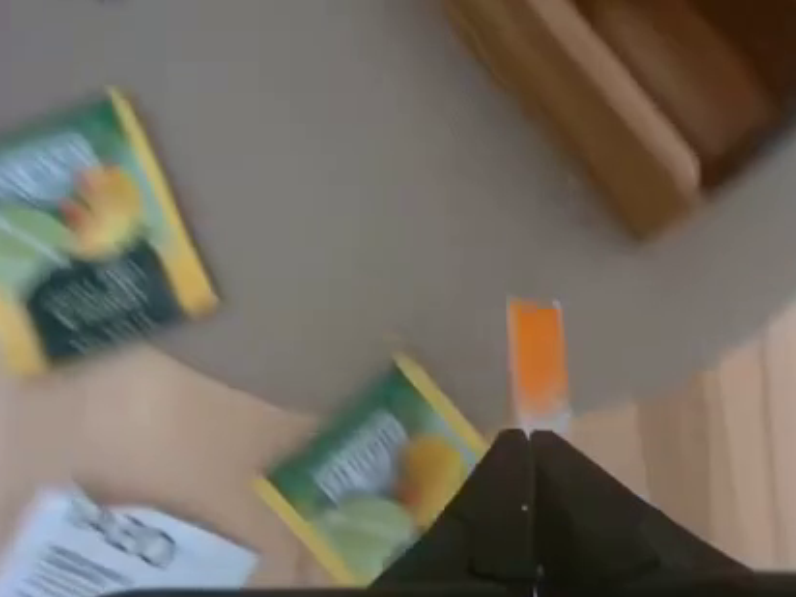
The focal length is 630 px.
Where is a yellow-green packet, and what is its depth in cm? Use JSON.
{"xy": [53, 194], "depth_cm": 19.6}
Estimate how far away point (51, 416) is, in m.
0.195
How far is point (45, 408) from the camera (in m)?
0.195
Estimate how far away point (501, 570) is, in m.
0.060
